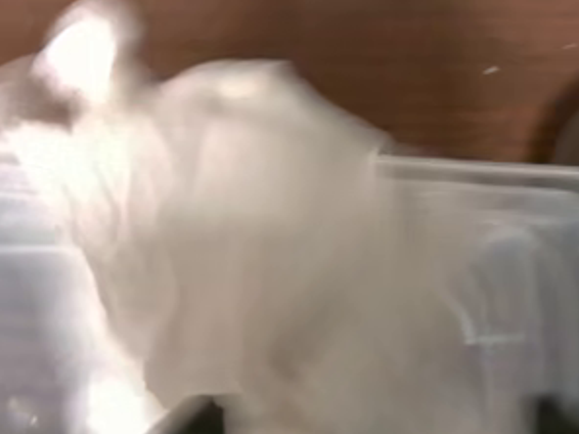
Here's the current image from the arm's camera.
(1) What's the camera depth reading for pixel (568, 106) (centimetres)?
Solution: The depth is 21.7 centimetres.
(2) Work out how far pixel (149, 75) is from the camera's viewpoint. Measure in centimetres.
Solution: 23.9 centimetres, roughly.
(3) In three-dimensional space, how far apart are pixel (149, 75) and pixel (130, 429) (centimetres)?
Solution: Straight line: 12.3 centimetres.
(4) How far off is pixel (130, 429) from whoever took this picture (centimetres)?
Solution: Somewhere near 21.3 centimetres.
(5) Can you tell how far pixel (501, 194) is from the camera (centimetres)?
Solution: 21.4 centimetres.
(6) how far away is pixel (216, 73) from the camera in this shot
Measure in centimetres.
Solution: 23.4 centimetres or so.
